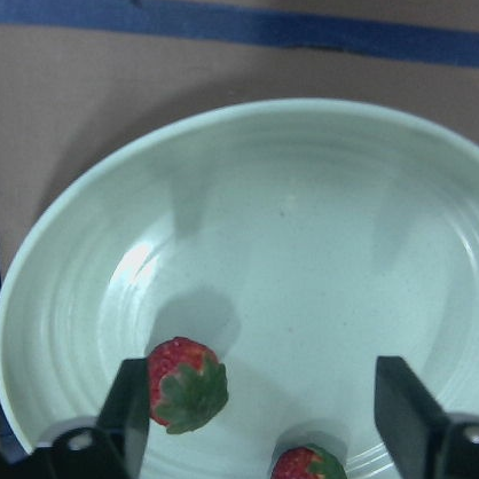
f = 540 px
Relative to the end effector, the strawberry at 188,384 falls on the left.
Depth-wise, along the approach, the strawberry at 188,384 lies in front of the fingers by 24 mm.
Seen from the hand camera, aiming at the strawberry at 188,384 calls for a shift down.
